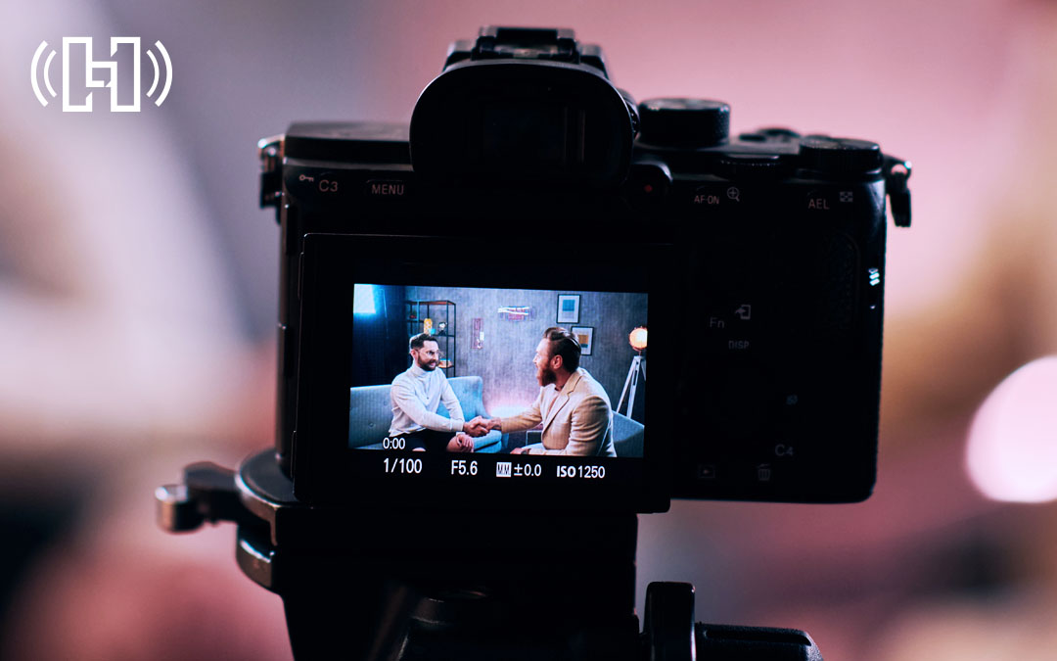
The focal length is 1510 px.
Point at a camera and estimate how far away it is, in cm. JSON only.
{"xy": [595, 250], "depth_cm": 30.1}
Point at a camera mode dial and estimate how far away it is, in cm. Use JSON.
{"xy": [684, 121], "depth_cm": 32.2}
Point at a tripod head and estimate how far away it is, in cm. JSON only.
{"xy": [457, 579], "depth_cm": 31.9}
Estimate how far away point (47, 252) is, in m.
0.483
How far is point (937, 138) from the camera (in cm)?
48.0
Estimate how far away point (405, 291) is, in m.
0.302
